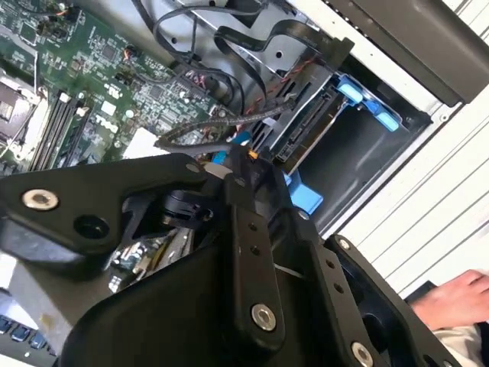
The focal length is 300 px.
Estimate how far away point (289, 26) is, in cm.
13.7
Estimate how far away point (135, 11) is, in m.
0.306
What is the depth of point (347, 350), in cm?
6.9
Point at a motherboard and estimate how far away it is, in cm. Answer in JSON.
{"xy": [105, 91], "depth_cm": 32.9}
